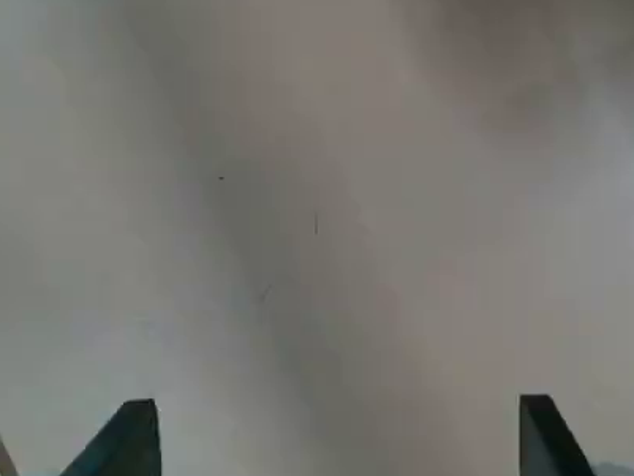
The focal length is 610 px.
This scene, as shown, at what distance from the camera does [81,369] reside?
63.8cm

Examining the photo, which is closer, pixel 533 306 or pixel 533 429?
pixel 533 429

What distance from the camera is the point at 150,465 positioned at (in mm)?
144

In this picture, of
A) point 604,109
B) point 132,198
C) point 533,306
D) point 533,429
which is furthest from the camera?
point 132,198

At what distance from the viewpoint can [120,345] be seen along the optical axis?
0.629m

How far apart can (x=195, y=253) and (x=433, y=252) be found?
0.228m

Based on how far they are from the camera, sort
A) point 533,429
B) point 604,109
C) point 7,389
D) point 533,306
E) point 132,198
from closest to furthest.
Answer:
point 533,429, point 604,109, point 533,306, point 132,198, point 7,389

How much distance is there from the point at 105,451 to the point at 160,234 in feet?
1.632

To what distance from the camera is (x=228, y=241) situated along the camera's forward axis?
0.599 meters

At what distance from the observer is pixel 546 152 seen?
0.545 meters

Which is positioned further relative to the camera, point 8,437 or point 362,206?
point 8,437

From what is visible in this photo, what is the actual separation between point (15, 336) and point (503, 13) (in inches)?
22.24

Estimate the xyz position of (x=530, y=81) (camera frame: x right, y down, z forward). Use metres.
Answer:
(0.196, -0.144, 0.537)

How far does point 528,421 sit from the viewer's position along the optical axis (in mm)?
130

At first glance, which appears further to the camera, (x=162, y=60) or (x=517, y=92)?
(x=162, y=60)

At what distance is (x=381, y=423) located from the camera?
605 mm

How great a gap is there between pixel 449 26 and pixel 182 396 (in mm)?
438

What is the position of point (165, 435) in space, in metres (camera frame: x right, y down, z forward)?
(-0.147, 0.193, 0.637)

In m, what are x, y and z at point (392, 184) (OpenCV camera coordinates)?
(0.072, -0.051, 0.569)

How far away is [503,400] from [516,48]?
33.4 cm

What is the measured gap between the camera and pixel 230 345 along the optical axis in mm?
614

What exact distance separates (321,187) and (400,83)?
122 mm

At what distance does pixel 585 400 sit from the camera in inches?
22.62
